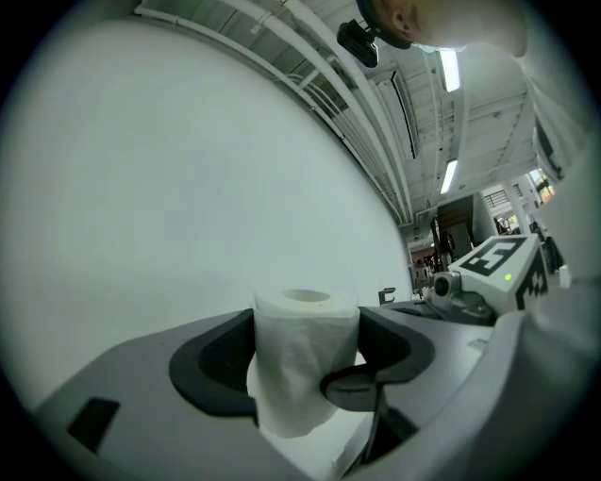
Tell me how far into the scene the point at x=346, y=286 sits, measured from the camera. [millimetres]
586 millimetres
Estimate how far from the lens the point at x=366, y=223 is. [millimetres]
1070 millimetres
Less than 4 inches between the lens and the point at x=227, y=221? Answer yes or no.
no
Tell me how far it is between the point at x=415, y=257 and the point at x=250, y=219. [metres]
6.121 metres
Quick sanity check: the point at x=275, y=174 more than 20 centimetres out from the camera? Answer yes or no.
yes
